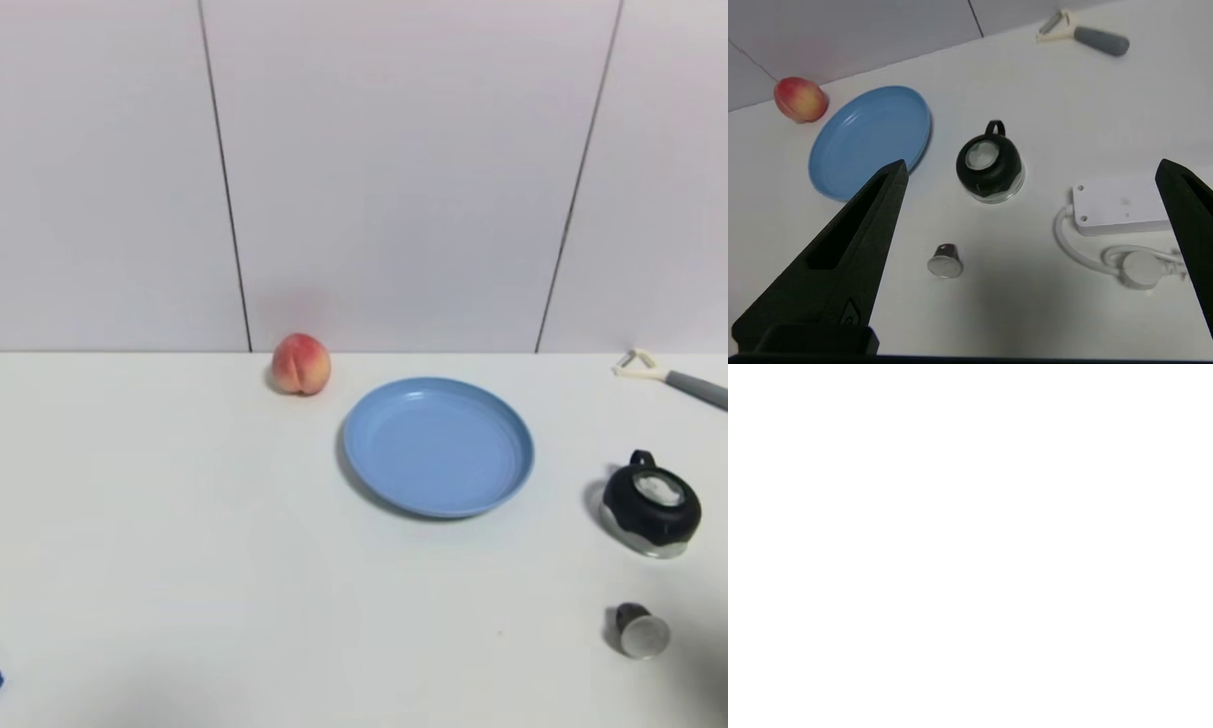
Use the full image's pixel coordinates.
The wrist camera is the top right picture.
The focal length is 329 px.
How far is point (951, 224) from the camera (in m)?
0.395
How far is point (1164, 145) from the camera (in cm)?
36.3
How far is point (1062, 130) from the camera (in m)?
0.412
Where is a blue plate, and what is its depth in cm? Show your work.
Location: (871, 138)
Opposite edges: (808, 168), (930, 113)
Span in the image = √((930 − 808)² + (168 − 113)²) = 134 px
Real span ≈ 20.3 cm
Depth = focal length × real span / span in the image = 329 × 20.3 / 134 = 49.8 cm
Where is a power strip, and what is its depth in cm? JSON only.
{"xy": [1130, 204], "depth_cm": 30.5}
